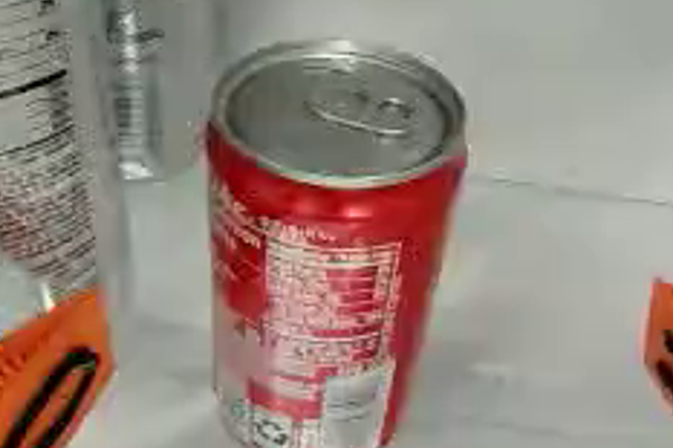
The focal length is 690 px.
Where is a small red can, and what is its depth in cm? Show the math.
Location: (342, 267)
Endpoints: (212, 258), (443, 258)
Size in pixels = 443 - 212 = 231 px
Actual size: about 5.1 cm
Distance = focal length * actual size / size in pixels = 690 * 5.1 / 231 = 15.2 cm
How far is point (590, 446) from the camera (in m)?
0.38
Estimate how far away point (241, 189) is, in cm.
13.6
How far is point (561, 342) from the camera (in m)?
0.37
